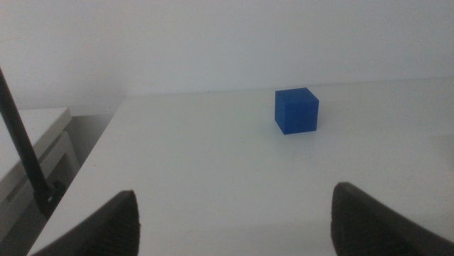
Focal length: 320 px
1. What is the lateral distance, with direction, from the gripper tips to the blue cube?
3.9 inches to the right or so.
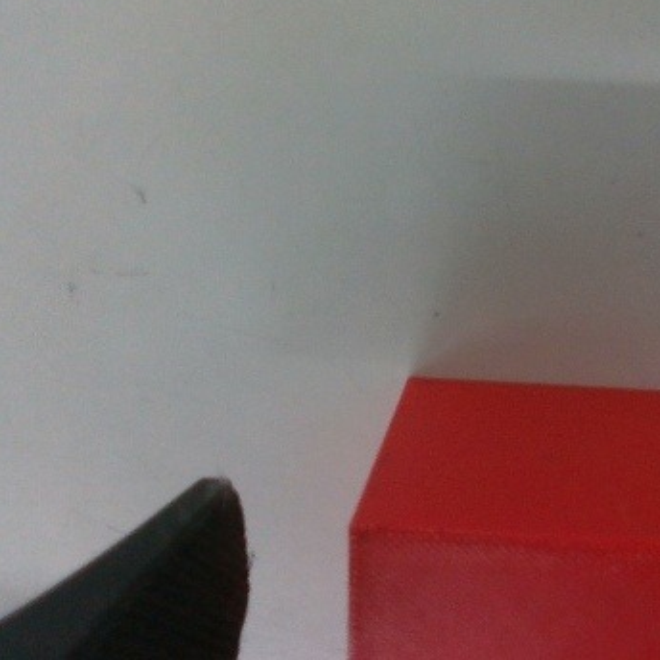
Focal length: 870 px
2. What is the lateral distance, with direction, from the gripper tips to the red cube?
0.3 inches to the right or so.
